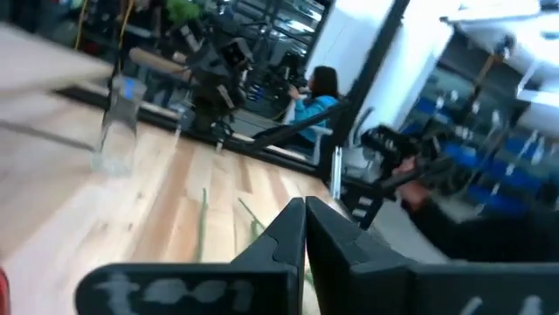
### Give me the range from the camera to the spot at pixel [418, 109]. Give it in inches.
182.4

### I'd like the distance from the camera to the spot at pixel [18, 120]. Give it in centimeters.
46.8

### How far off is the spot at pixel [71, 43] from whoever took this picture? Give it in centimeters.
360.3

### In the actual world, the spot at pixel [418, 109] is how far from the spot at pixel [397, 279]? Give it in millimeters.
5182

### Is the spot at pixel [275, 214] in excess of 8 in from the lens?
Yep.

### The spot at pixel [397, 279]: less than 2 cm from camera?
Nope.

